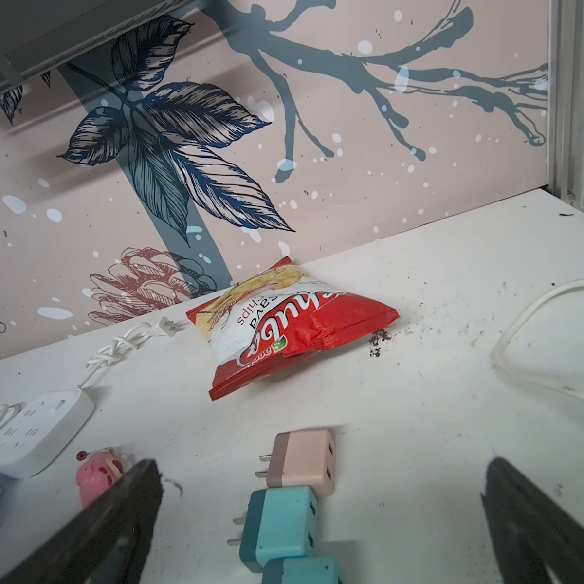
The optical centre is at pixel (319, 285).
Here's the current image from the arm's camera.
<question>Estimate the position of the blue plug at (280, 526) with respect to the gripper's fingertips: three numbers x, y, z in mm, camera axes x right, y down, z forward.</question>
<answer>[-26, 95, 118]</answer>
